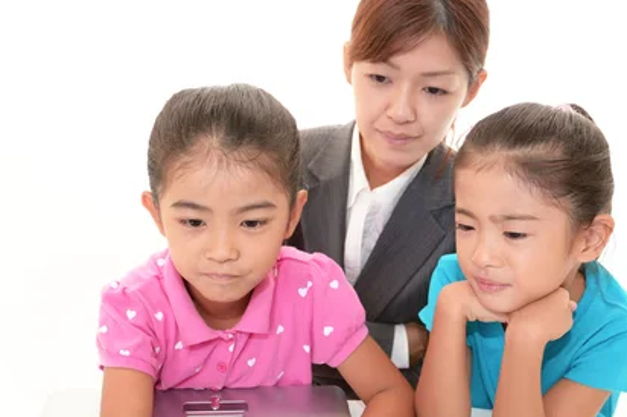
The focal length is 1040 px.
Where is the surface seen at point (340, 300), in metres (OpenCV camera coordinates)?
(0.04, 0.13, 1.51)

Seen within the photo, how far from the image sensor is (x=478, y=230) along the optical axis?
1.35m

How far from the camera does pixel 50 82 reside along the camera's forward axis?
3.27 m

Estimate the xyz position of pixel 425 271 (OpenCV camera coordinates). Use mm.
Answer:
(207, 117, 1931)

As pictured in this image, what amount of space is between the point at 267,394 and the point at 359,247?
612mm

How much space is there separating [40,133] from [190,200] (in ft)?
6.71

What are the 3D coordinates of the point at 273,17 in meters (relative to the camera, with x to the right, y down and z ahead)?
(-0.12, -0.58, 3.17)

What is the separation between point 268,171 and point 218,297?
184 mm

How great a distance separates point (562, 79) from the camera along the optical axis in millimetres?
3212

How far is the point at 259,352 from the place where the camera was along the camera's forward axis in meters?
1.50

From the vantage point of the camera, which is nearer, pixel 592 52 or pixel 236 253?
pixel 236 253

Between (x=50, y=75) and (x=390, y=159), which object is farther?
(x=50, y=75)

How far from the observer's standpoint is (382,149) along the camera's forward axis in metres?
1.88

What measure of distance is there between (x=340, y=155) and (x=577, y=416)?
32.0 inches

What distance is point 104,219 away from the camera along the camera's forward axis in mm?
3140

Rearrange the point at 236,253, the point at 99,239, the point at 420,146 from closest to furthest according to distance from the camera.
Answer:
the point at 236,253 → the point at 420,146 → the point at 99,239

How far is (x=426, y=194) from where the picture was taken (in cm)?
194

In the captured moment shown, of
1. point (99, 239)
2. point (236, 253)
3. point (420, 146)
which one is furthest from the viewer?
point (99, 239)

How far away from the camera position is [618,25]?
10.6 feet

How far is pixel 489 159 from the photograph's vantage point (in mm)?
1363

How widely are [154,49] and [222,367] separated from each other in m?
1.91

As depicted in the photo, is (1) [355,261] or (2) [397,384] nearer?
(2) [397,384]

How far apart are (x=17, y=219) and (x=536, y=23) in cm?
167
